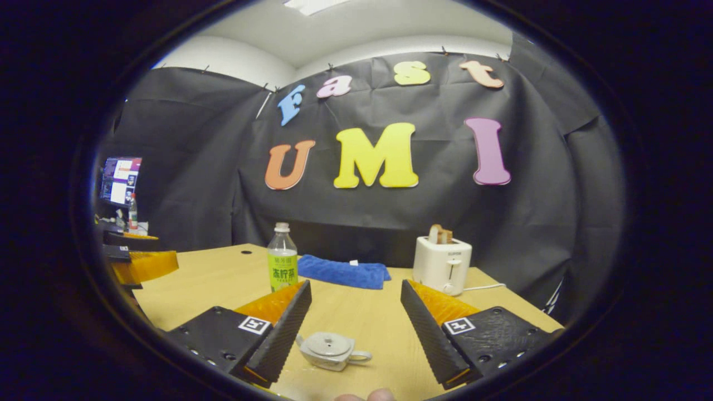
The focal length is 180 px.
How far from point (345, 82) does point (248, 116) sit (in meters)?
0.865

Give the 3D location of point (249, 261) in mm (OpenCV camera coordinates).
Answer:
(-438, 204, 647)

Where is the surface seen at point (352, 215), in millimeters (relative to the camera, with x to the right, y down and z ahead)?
(-12, -14, 791)

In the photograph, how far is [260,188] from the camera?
1.035 meters

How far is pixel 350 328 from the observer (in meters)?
0.285

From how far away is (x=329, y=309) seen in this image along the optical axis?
359 millimetres

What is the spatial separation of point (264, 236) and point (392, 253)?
2.485 feet

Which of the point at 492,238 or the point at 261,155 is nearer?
the point at 492,238

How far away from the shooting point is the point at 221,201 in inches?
40.07

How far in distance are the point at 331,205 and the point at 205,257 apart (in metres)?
0.655

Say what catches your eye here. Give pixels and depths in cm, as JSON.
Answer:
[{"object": "teapot", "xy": [330, 350], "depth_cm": 15.2}]

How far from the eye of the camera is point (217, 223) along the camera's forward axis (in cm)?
99.0

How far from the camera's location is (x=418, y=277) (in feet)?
1.724

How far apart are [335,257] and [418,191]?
0.495 m

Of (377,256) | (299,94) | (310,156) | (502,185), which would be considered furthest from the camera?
(299,94)

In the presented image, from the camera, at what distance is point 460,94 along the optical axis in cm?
57.4

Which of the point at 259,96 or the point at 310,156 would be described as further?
the point at 259,96

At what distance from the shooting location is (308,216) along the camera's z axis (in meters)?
0.877
